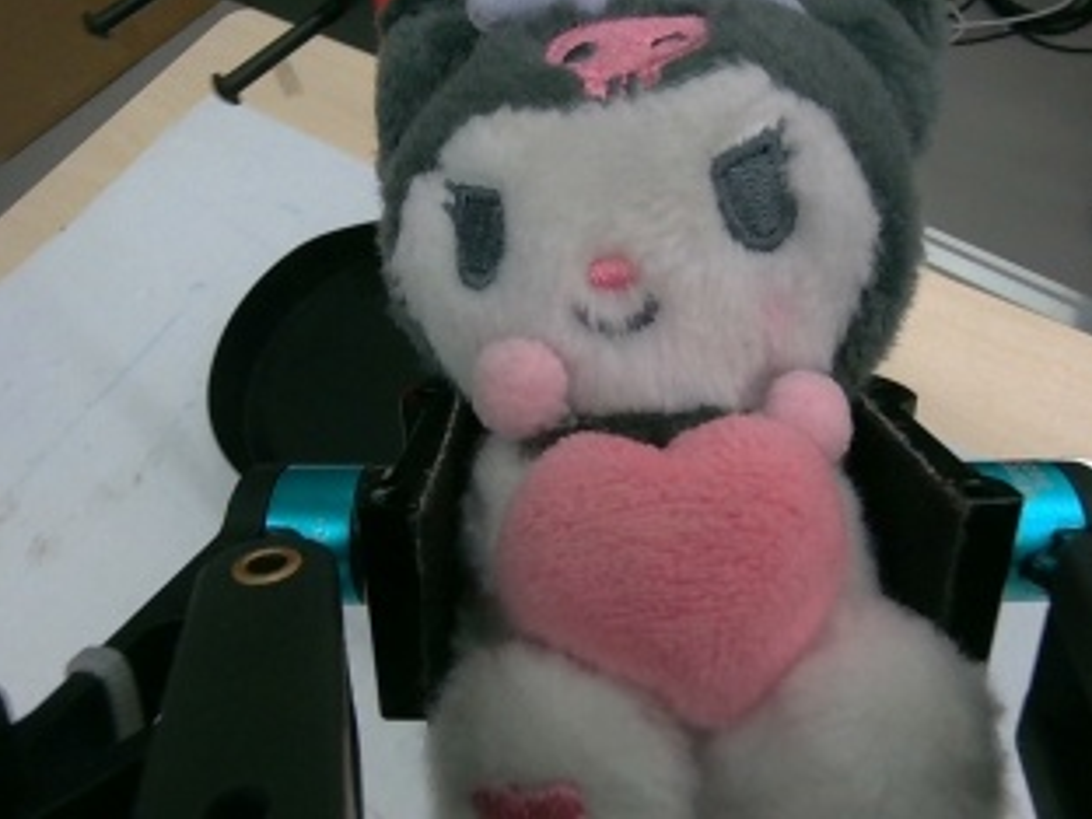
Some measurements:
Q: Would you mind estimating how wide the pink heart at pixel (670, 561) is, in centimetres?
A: I'd put it at 3.0 cm.
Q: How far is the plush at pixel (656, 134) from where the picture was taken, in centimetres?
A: It's about 7.5 cm away.
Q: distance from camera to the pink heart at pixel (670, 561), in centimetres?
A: Around 6.6 cm.
